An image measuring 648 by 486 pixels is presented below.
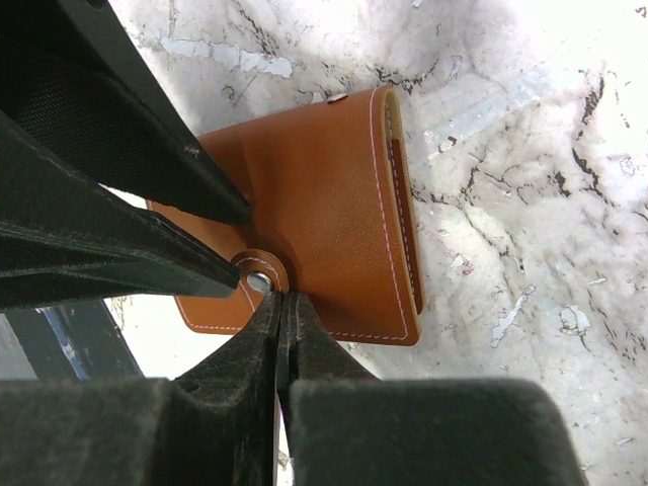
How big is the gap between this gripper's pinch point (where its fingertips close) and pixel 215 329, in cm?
4.4

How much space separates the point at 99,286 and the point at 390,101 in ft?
0.325

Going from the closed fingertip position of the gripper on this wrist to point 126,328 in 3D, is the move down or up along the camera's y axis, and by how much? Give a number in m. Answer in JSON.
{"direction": "down", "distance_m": 0.029}

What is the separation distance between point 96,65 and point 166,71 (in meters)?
0.088

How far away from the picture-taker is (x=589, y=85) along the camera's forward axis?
0.108 m

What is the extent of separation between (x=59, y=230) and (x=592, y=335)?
0.442 ft

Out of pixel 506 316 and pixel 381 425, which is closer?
pixel 381 425

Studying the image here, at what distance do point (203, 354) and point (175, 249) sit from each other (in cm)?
11.7

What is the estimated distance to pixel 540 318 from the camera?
0.423 feet

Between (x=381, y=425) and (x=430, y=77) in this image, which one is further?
(x=430, y=77)

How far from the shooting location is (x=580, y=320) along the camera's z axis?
0.124m

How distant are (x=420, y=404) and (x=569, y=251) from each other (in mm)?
106

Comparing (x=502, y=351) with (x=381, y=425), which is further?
(x=502, y=351)

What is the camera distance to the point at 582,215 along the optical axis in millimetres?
117

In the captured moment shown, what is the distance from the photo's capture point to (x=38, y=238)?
3.23 inches

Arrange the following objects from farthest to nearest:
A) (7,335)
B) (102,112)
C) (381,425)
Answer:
(7,335) > (102,112) > (381,425)

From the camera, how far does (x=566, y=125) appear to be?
0.371 feet

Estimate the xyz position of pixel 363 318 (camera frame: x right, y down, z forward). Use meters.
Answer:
(0.012, 0.024, 0.137)

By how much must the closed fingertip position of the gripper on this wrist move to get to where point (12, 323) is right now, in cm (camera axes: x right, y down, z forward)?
(-21.8, 4.0, 16.4)

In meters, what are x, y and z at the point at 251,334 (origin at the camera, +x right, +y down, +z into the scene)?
(-0.017, 0.021, 0.102)

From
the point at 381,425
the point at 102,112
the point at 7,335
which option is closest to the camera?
the point at 381,425

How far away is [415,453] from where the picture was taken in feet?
0.101

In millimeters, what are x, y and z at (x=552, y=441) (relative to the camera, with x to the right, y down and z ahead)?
(16, 14, 31)

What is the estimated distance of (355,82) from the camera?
0.137 m

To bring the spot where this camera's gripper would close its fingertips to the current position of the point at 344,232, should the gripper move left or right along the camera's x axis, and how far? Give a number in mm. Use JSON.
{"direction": "right", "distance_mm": 19}

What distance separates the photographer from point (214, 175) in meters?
0.129

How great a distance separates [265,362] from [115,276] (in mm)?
58
